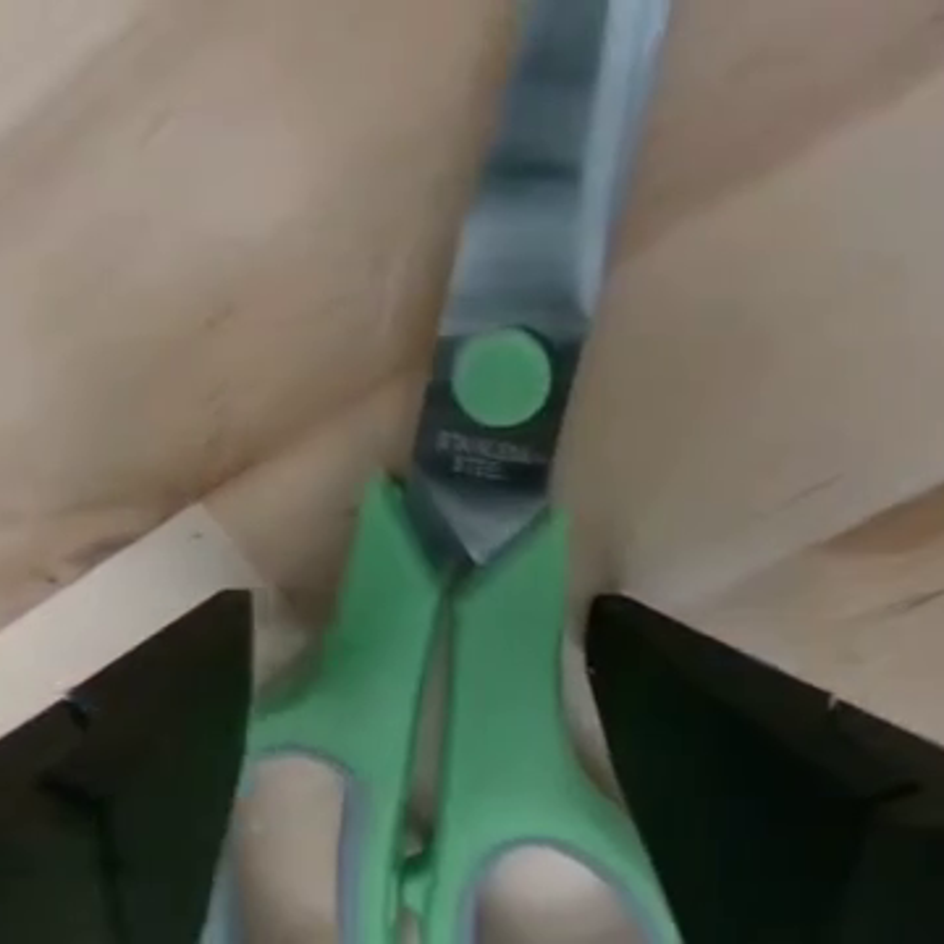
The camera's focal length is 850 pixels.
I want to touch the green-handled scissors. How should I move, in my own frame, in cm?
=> right by 0.2 cm, up by 1.5 cm, back by 1.0 cm
